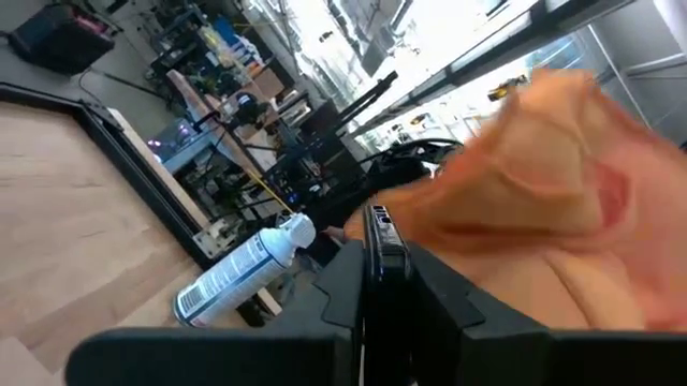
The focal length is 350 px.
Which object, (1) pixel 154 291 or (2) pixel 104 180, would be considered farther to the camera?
(2) pixel 104 180

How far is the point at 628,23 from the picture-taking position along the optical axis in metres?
2.030

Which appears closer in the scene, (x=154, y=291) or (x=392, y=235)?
(x=392, y=235)

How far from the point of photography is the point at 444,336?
6.6cm

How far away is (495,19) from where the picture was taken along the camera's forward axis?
2598 mm

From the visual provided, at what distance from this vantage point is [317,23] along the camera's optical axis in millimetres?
4778

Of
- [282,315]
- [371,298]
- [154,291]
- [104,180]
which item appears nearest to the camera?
[282,315]

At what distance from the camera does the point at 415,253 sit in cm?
9.3

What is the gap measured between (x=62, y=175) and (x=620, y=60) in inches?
113.16

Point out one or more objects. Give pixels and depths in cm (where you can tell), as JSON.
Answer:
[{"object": "thin black phone", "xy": [375, 238], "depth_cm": 9.7}, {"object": "cloth", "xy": [537, 204]}]

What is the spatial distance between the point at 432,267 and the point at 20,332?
362 millimetres

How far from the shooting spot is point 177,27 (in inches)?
176.45

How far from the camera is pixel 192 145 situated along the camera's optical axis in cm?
223.7

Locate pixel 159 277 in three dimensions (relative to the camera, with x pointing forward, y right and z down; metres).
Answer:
(0.493, -0.266, 0.116)

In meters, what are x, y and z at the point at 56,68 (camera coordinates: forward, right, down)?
(2.452, -2.065, -0.912)

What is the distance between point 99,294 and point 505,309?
44.4cm

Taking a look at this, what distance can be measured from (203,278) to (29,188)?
8.80 inches

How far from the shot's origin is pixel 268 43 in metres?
4.826
